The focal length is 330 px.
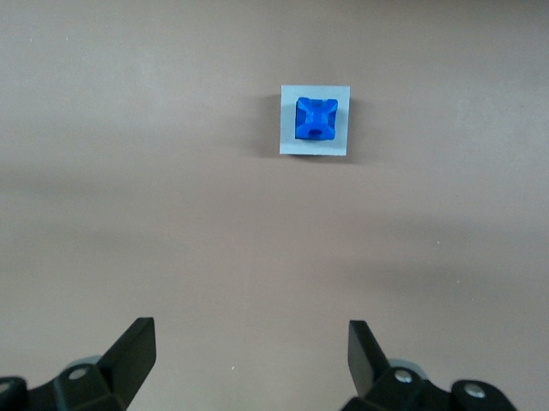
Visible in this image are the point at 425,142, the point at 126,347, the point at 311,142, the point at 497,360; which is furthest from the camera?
the point at 497,360

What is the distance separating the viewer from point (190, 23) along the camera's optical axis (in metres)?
0.501

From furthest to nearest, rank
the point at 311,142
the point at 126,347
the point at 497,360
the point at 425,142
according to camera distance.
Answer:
the point at 497,360 → the point at 425,142 → the point at 311,142 → the point at 126,347

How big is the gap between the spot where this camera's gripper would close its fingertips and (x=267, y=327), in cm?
46.2

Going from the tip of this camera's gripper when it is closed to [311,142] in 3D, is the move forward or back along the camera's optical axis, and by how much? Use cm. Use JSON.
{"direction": "forward", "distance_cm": 29.3}

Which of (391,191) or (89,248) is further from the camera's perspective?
(89,248)

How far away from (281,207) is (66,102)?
0.391m

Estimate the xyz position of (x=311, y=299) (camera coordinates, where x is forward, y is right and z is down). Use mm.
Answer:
(572, 58, 162)

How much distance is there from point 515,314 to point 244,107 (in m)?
0.572

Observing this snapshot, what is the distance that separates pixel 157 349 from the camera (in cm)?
60.7

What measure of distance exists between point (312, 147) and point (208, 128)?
18.4cm

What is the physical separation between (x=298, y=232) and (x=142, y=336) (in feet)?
1.424

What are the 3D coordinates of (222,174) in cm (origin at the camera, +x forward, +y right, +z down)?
(54.2, -9.1, -5.2)

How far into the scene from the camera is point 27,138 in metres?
0.548

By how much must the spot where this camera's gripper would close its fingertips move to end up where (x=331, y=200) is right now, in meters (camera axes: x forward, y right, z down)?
(0.385, 0.096, -0.062)

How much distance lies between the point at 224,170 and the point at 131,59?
8.90 inches

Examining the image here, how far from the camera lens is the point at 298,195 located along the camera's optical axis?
541 millimetres

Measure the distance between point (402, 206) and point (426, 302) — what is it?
0.175 metres

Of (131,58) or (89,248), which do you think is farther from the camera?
(89,248)

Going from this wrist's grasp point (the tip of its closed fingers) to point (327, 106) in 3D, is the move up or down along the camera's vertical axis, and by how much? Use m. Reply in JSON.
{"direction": "up", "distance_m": 0.179}

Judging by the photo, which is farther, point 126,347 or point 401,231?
point 401,231

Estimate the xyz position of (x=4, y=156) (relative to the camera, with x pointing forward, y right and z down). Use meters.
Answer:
(0.556, -0.465, -0.085)

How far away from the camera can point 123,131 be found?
0.537m

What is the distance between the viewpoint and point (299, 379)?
1.974 ft

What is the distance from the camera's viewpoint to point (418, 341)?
1.886 ft

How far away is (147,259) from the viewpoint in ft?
1.892

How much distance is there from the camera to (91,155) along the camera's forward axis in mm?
548
